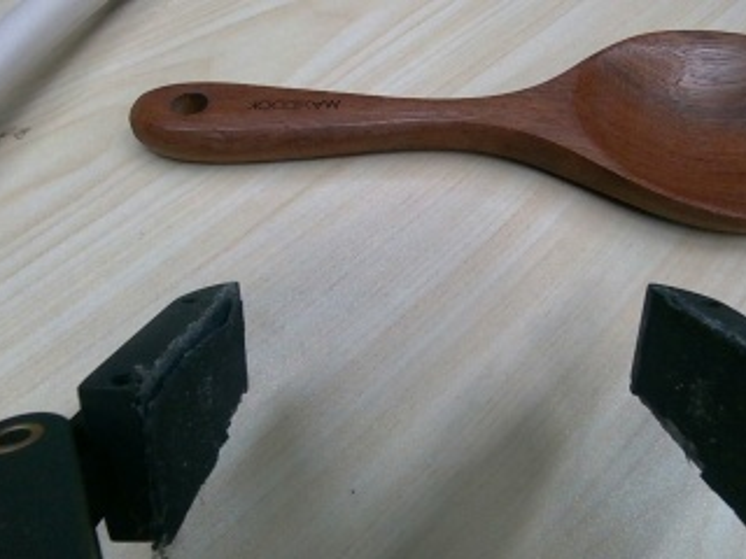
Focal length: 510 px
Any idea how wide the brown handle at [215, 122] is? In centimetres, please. Something like 2 centimetres.
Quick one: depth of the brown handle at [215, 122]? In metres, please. 0.14 metres.
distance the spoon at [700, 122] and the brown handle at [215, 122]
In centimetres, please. They're about 15 centimetres apart.
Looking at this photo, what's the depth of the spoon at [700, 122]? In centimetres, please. Close to 16 centimetres.
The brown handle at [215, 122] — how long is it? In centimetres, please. I make the brown handle at [215, 122] about 10 centimetres.
